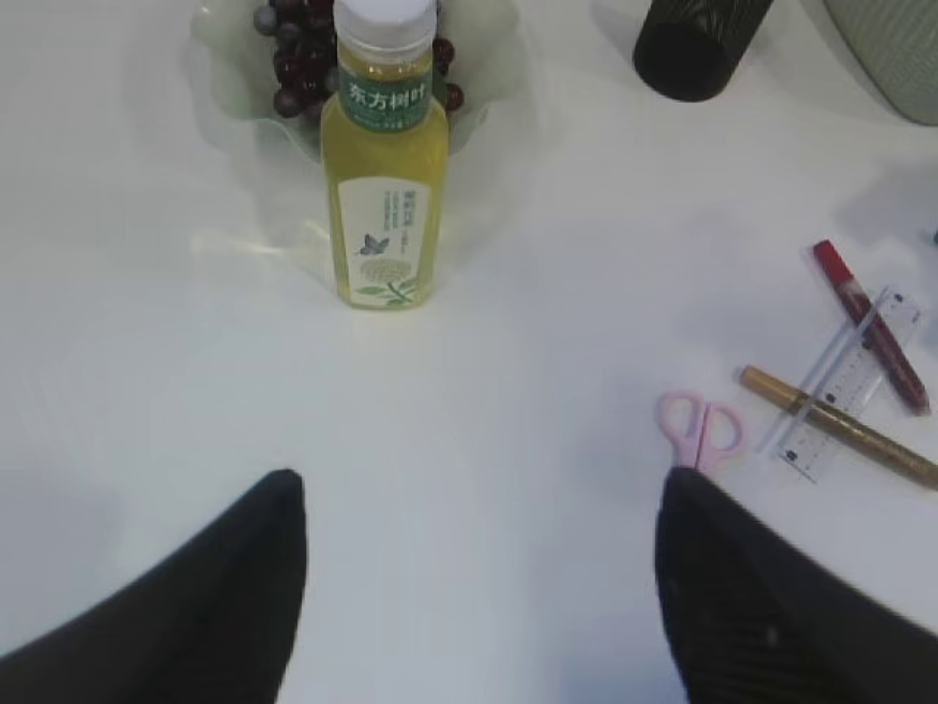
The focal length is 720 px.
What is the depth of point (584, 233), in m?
0.493
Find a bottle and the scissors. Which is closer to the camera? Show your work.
Bottle: pixel (386, 128), depth ≈ 32.0 cm
Scissors: pixel (695, 448), depth ≈ 42.6 cm
Depths: 32.0 < 42.6
Answer: bottle
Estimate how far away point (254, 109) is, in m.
0.459
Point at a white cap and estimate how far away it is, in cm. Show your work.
Position in the image: (373, 28)
Opposite edges: (336, 27), (436, 27)
Span in pixels = 436 - 336 = 100 px
Actual span ≈ 3.9 cm
Depth = focal length * actual span / span in pixels = 720 * 3.9 / 100 = 28.1 cm
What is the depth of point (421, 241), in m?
0.385
